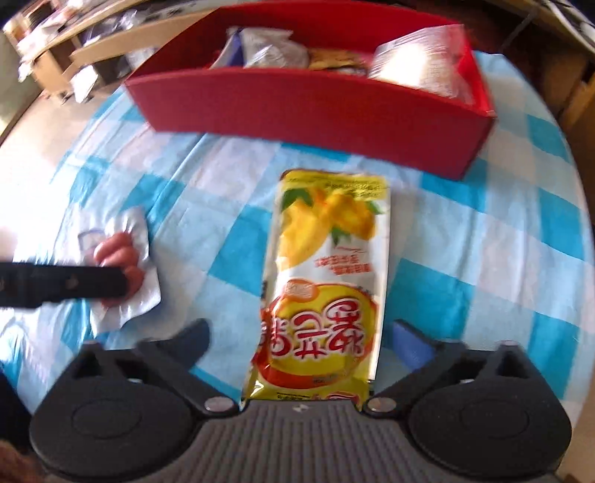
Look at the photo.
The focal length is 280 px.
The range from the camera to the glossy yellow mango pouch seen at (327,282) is 13.5 cm.
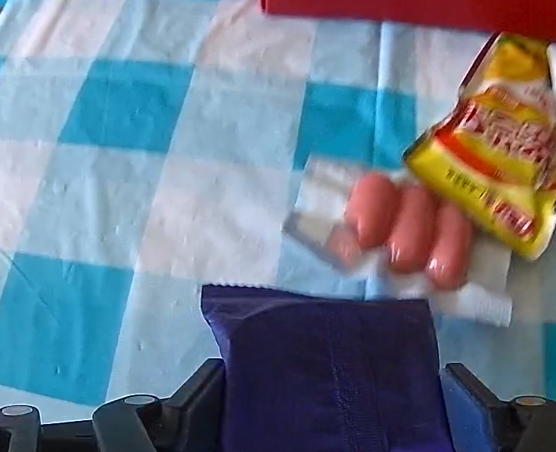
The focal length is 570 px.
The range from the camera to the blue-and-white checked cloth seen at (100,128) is 25.4 cm.
